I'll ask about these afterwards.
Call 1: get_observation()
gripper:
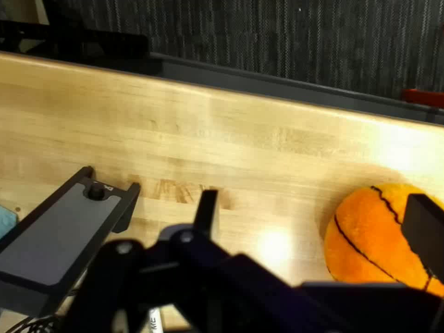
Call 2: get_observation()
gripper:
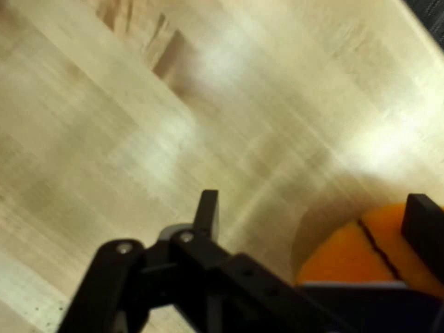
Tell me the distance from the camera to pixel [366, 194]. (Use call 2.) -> ~20.4 cm.
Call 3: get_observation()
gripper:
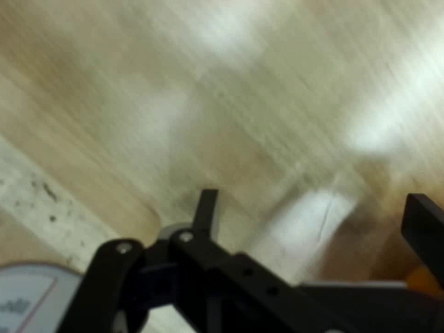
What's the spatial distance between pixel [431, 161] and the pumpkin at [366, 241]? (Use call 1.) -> ~13.3 cm.
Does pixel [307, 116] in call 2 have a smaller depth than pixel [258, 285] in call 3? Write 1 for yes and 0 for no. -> 0
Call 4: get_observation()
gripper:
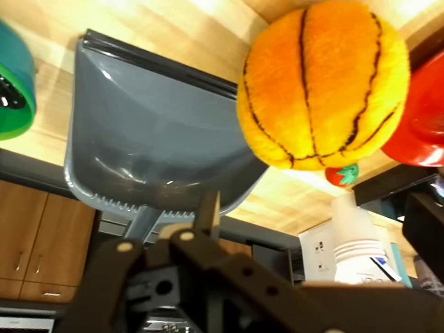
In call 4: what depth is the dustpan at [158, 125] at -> ~37.5 cm.
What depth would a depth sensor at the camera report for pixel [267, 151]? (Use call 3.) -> ~15.8 cm.
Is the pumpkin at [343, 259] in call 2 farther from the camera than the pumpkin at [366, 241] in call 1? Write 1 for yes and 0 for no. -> 0
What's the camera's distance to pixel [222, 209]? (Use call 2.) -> ~20.5 cm.
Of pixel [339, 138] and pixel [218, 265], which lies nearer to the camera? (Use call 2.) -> Pixel [218, 265].
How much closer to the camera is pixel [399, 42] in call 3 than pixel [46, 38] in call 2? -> 4.7 cm.
